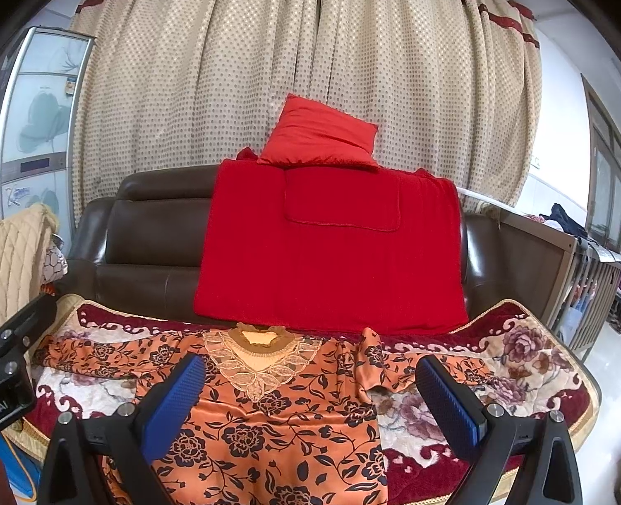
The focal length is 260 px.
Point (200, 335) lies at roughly 0.579 m from the camera.
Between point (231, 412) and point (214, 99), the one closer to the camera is point (231, 412).
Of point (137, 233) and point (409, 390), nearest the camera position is point (409, 390).
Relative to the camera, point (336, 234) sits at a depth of 0.804 m.
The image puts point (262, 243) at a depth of 0.780 m.
